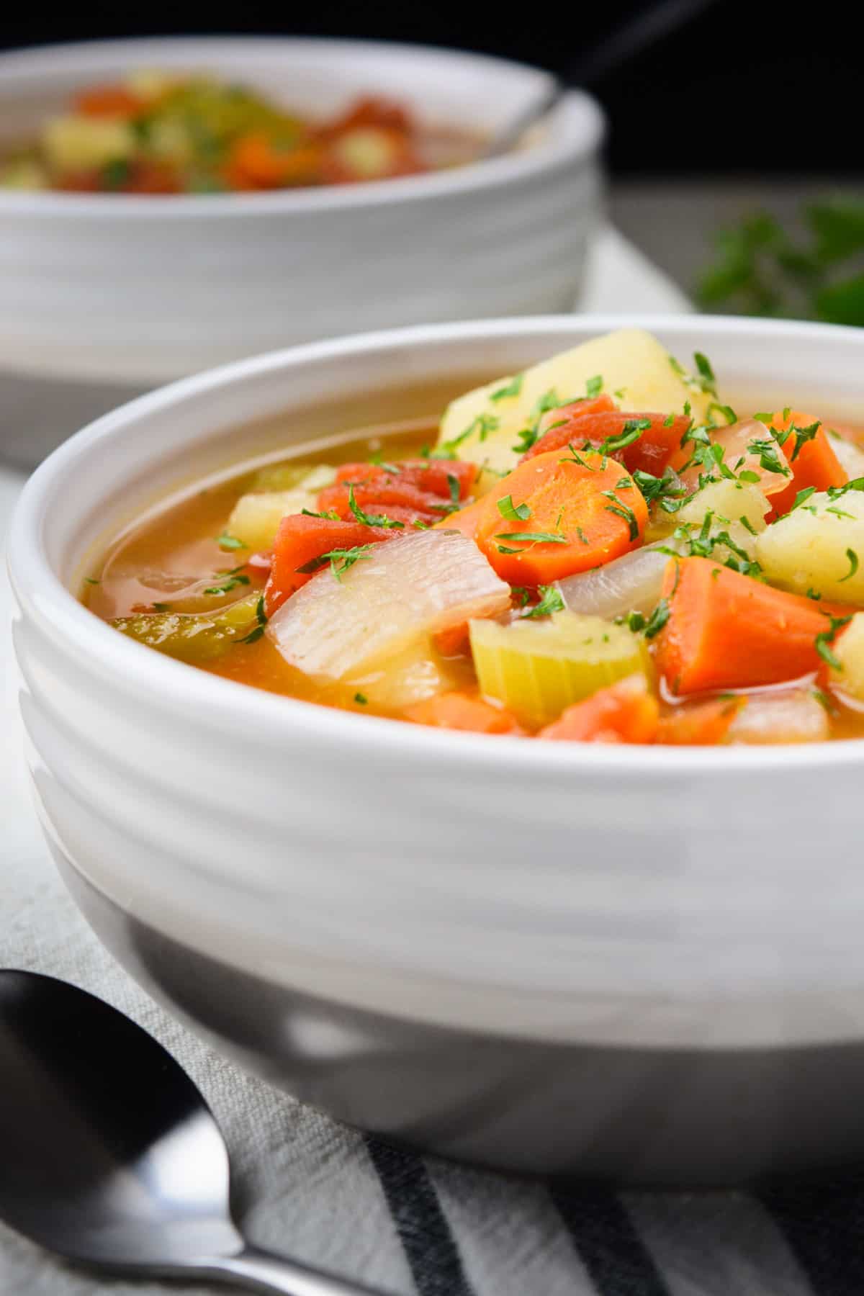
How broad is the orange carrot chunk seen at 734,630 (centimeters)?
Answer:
My estimate is 1.8 cm.
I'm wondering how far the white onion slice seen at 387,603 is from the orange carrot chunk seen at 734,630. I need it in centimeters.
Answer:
Estimated: 4.4 cm.
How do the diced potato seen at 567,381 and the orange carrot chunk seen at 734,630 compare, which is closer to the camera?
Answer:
the orange carrot chunk
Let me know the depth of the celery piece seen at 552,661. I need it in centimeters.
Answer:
Roughly 27.6 cm from the viewpoint.
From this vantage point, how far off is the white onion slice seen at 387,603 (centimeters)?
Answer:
It's roughly 29.6 cm from the lens.
